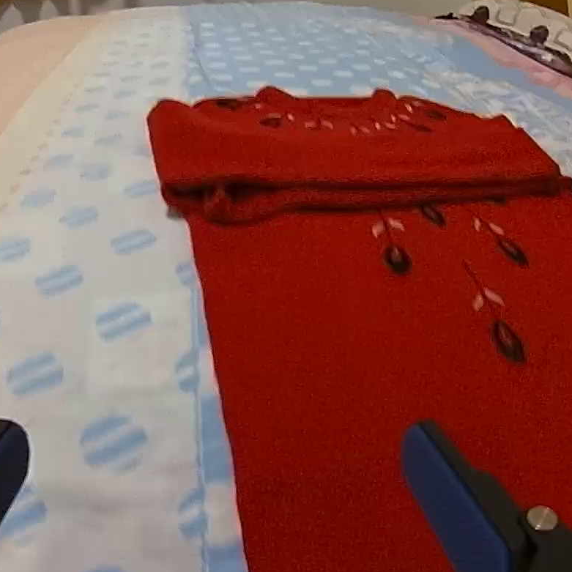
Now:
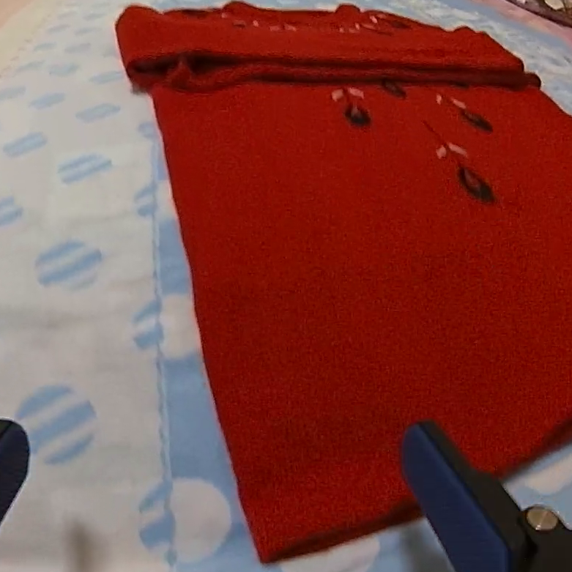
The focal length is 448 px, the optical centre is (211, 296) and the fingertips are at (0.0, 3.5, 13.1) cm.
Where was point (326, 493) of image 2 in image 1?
out of view
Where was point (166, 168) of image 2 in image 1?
[206, 331]
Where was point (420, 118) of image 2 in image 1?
[458, 255]
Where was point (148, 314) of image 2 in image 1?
[192, 502]
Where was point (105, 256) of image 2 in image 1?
[149, 436]
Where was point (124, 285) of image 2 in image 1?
[168, 471]
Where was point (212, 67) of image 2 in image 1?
[250, 193]
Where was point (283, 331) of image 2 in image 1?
[316, 522]
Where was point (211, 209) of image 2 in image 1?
[251, 384]
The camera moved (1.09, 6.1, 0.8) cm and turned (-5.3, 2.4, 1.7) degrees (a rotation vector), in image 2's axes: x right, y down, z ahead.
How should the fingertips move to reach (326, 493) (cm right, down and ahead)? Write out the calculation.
Same point in image 1: out of view, so can't triangulate
Estimated depth ≈ 12.0 cm
Right of the camera ≈ 3.4 cm
Down from the camera ≈ 5.8 cm
From the fingertips = (right, down, depth) - fingertips = (3.4, 5.8, 12.0) - (0.0, 3.5, 13.1) = (3.4, 2.3, -1.1) cm
Would the fingertips close on that exact spot? no
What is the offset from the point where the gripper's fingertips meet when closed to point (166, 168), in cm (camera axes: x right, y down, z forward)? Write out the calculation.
Same point in image 1: (206, 331)
Lens distortion: small
Corrected for the turn = (206, 331) rotated by (5.3, -2.4, -1.7) degrees = (188, 290)
Shift in y = 290 - 168 = 122 px
Pixels from centre = 290 - 296 = -6 px
Depth = (focal length * move down - pixels from centre * move ahead) / shift = (448 * 6.1 - (-6) * 0.8) / 122 = (2732.8 - (-4.8)) / 122 = 2737.6 / 122 = 22.4 cm
Right of the camera ≈ -2.3 cm
Down from the camera ≈ -6.6 cm
From the fingertips = (right, down, depth) - fingertips = (-2.3, -6.6, 22.4) - (0.0, 3.5, 13.1) = (-2.3, -10.1, 9.3) cm
Would the fingertips close on that exact spot? no
